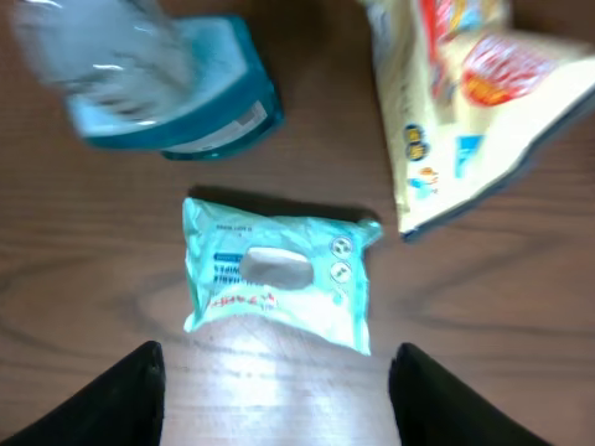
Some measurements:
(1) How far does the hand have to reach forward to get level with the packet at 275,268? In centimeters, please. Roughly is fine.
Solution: 13 cm.
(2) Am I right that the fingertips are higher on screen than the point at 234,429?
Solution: Yes.
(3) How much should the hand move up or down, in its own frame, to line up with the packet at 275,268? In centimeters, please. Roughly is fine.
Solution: Down 6 cm.
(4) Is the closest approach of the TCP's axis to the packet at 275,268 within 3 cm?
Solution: No.
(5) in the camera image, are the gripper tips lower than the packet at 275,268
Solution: Yes.
